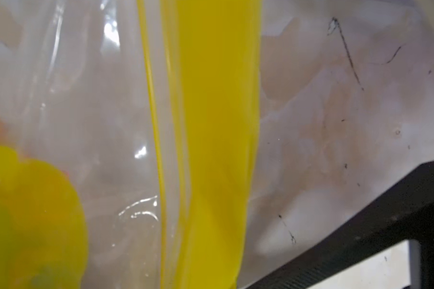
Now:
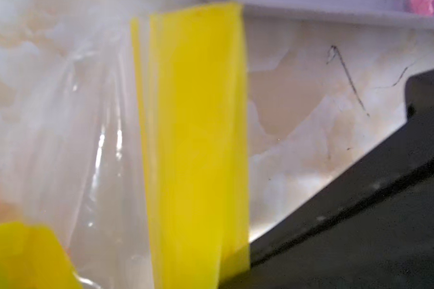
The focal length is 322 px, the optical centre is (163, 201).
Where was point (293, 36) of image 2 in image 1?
[297, 5]
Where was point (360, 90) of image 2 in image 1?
[356, 64]
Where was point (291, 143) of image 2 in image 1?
[290, 109]
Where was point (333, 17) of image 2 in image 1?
out of view
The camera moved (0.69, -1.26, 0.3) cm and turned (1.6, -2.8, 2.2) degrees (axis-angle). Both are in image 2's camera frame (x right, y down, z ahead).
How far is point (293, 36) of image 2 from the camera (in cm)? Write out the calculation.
In image 1: (297, 5)
Lens distortion: small, but non-square pixels can throw off triangulation
Estimated depth ≈ 13.0 cm
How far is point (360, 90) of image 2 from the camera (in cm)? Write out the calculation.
In image 1: (356, 64)
Lens distortion: small, but non-square pixels can throw off triangulation
Estimated depth ≈ 14.3 cm
